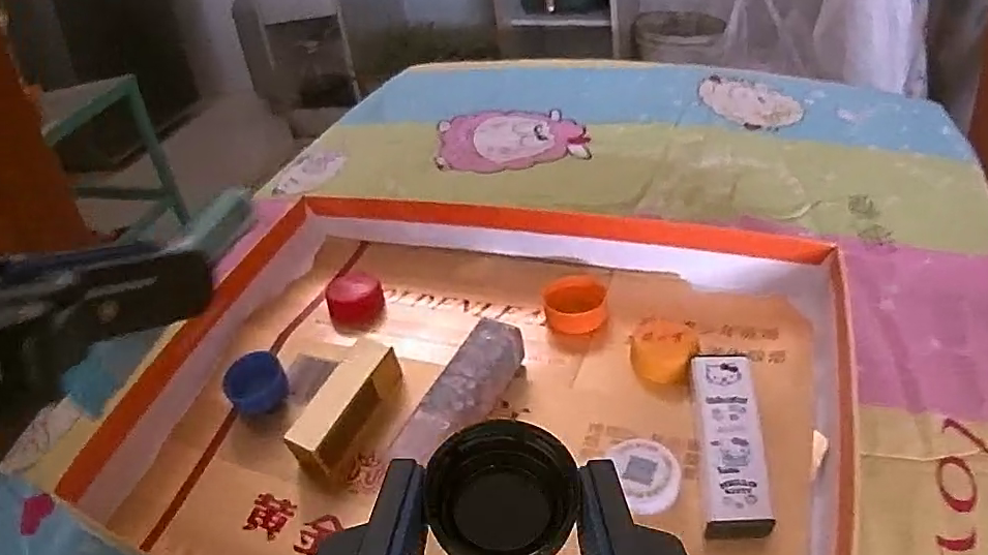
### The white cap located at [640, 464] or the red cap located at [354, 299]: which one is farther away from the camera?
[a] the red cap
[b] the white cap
[a]

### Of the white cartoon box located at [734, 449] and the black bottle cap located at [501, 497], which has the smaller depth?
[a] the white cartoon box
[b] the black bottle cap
[b]

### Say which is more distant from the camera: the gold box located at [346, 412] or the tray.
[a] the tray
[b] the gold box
[a]

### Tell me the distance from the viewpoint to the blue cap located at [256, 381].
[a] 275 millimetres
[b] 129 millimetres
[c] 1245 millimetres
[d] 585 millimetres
[a]

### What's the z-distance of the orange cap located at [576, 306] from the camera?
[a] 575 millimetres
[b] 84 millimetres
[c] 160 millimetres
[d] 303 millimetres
[d]

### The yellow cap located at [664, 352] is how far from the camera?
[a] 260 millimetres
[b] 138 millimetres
[a]

